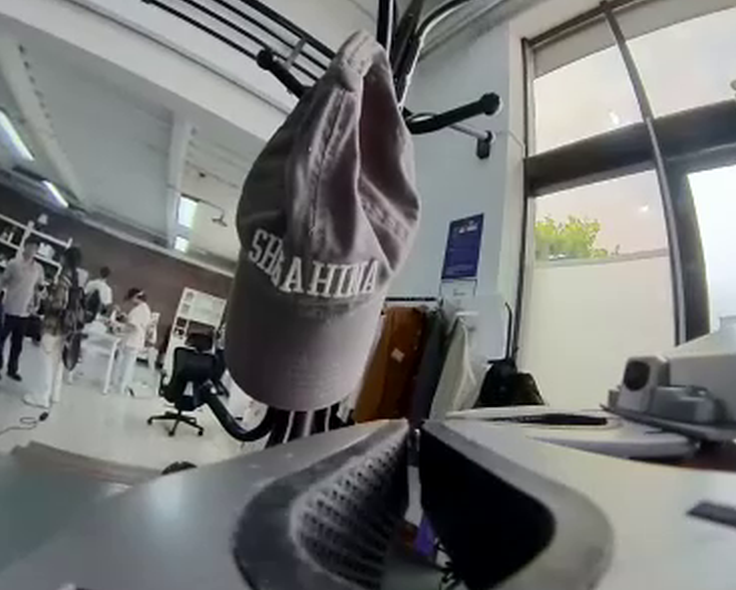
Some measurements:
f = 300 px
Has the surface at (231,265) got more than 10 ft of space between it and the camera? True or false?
true

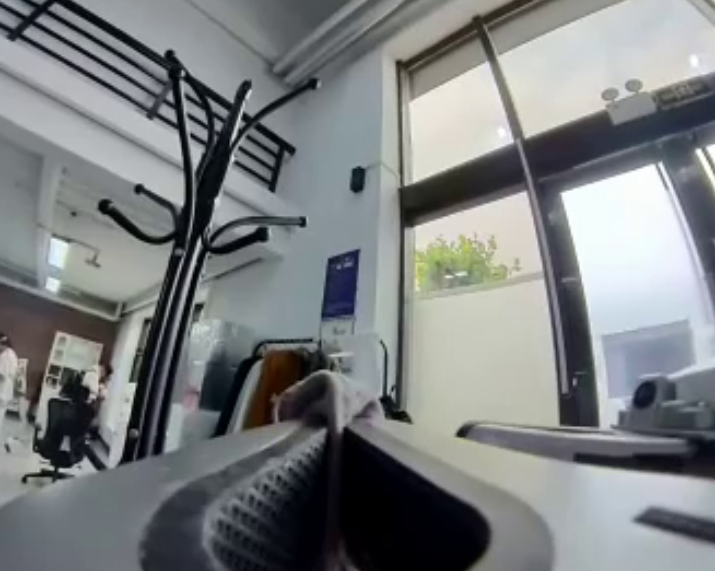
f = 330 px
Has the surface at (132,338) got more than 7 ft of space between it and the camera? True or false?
true

